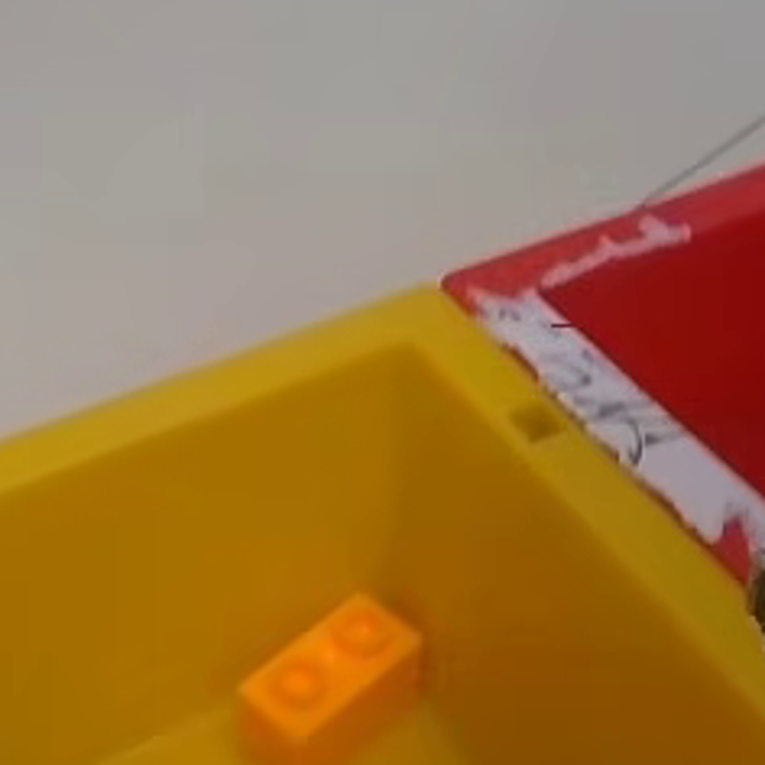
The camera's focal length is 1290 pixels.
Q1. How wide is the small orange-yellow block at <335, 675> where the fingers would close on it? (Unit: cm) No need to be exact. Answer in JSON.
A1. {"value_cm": 2}

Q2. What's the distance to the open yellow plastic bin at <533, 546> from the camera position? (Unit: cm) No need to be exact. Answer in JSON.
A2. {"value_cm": 18}

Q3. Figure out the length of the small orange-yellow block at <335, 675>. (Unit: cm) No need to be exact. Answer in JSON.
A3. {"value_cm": 3}

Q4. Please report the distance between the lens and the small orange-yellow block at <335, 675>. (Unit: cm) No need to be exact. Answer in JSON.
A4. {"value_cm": 21}

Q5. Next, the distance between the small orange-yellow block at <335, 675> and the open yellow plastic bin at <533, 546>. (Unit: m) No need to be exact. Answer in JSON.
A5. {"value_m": 0.05}

